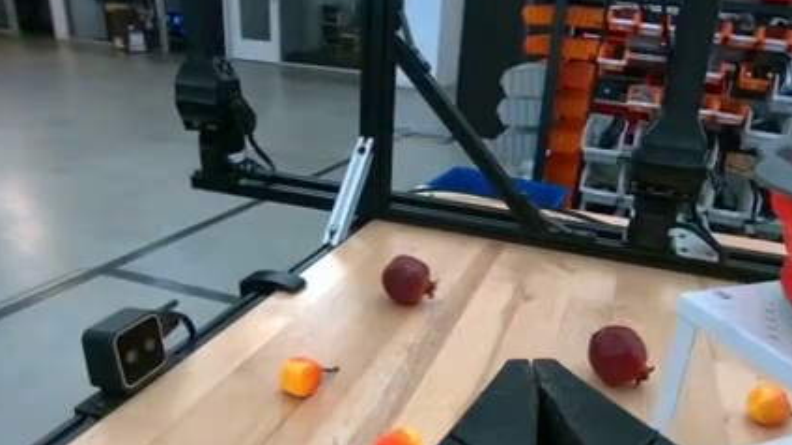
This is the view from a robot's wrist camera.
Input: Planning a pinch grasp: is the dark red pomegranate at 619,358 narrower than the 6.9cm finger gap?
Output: Yes
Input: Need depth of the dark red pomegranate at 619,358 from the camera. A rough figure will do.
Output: 48cm
